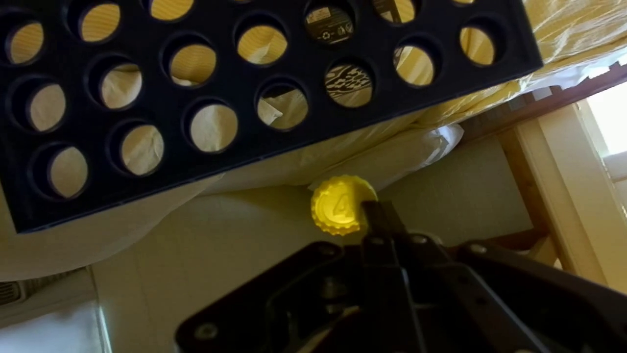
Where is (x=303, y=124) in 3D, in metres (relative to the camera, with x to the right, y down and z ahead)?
(-0.006, -0.026, 0.172)

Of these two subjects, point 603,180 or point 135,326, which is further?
point 603,180

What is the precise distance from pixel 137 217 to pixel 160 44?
446mm

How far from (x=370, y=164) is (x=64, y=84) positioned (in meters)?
1.294

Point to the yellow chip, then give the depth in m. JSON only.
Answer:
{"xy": [338, 206], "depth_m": 0.172}

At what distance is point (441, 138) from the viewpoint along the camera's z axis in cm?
134.4

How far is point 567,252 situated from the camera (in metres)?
1.441

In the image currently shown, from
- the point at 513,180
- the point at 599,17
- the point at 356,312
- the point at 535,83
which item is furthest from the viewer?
the point at 513,180

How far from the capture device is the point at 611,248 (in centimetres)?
136.0

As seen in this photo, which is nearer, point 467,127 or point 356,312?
point 356,312

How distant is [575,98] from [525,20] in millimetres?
1468

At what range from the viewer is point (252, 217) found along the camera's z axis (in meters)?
1.561

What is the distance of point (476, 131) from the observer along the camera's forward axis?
161.8 centimetres

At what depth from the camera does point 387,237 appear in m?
0.130

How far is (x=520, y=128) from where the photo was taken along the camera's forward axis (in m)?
1.583

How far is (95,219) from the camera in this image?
1.645 ft

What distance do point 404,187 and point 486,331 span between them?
186.8cm

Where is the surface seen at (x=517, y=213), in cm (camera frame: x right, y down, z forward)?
(88.5, 15.1, 158.0)

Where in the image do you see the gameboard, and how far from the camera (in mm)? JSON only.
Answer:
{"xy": [238, 86], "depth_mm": 170}
